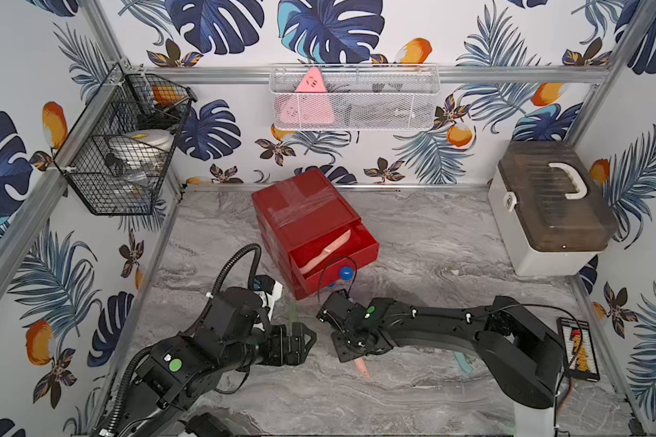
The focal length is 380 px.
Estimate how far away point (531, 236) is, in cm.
93.7
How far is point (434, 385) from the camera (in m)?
0.856
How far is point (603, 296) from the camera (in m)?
0.995
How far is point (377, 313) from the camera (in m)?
0.665
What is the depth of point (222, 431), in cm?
67.8
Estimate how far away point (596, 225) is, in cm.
93.5
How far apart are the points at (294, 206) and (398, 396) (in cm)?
48.5
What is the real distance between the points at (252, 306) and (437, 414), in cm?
51.9
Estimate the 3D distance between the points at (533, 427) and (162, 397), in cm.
53.5
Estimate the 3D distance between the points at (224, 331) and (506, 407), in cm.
64.8
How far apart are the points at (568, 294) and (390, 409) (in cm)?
56.6
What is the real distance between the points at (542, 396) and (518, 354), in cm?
5.8
